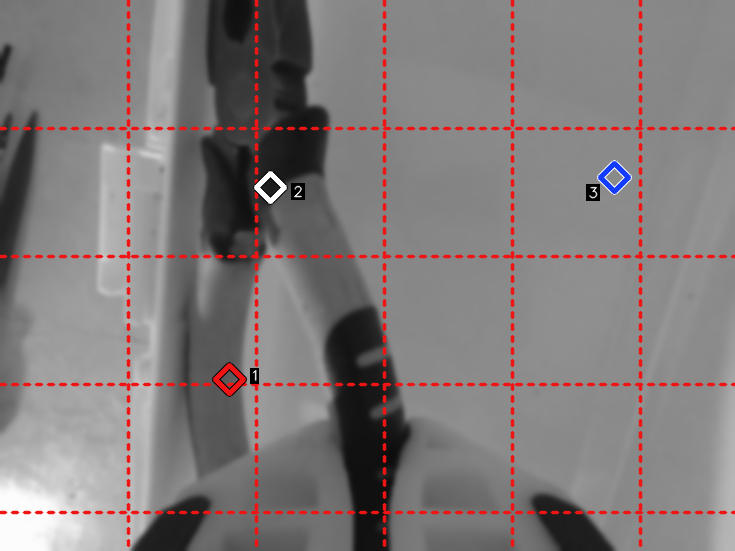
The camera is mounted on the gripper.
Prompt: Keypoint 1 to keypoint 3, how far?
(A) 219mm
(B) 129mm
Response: B

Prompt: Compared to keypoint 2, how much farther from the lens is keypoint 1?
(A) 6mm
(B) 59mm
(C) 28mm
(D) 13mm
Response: C

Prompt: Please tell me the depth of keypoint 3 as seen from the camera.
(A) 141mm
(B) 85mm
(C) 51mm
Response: A

